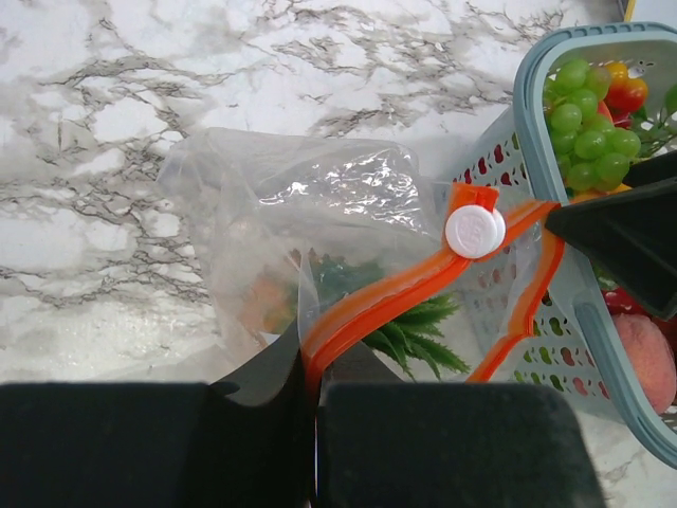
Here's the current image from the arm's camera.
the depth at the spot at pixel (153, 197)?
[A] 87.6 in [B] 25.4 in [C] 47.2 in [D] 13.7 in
D

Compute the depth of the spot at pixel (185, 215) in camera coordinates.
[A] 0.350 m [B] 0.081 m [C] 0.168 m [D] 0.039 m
A

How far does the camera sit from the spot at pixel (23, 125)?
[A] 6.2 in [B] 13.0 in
B

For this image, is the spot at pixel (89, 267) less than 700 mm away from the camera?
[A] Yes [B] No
A

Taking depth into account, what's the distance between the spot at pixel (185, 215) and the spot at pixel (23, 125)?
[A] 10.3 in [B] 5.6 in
B

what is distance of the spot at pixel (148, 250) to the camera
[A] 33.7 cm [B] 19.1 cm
A

